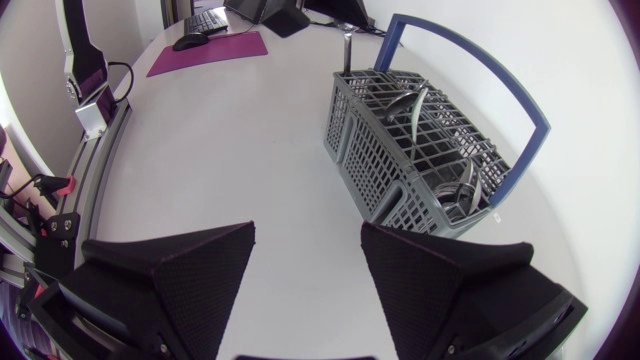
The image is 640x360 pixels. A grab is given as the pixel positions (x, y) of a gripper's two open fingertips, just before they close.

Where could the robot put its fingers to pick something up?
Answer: [[456, 162], [470, 220]]

